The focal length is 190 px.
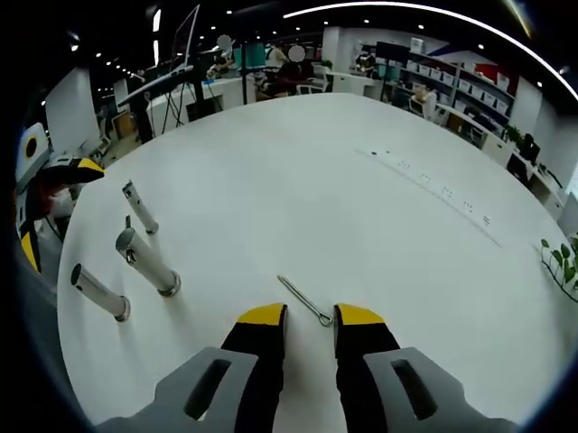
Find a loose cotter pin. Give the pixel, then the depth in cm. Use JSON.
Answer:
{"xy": [298, 294], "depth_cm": 13.3}

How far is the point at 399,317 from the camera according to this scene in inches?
4.65

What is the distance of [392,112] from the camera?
1.900 ft

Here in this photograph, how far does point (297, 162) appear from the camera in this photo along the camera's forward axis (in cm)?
26.1

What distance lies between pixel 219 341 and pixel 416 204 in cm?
25.0

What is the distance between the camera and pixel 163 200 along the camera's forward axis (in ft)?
0.669

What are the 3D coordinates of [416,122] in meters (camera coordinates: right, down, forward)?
(0.418, -0.357, 0.532)

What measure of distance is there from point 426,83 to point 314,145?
519.1 cm

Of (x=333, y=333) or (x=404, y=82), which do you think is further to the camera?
(x=404, y=82)

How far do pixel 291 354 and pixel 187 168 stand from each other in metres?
0.289

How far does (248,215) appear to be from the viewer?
0.189 metres

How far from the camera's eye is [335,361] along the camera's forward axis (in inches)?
3.92

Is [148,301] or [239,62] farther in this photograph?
[239,62]

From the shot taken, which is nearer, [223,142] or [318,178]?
[318,178]

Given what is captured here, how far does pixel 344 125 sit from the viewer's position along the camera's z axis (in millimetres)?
390

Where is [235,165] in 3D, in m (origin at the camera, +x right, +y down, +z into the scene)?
(-0.095, -0.080, 0.257)

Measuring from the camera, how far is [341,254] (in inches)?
6.27

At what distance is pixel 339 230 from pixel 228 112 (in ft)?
1.714
